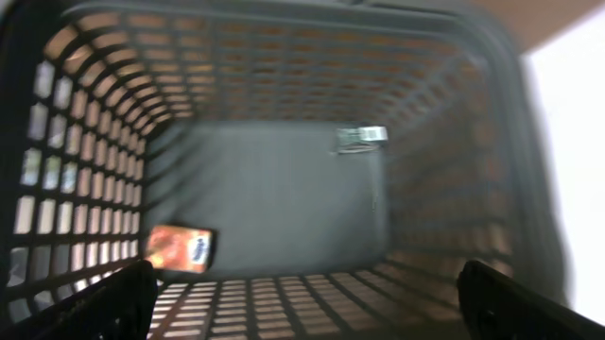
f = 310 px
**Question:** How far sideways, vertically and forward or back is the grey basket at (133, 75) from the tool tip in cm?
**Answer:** 18.3 cm left, 2.0 cm up and 26.6 cm forward from the fingertips.

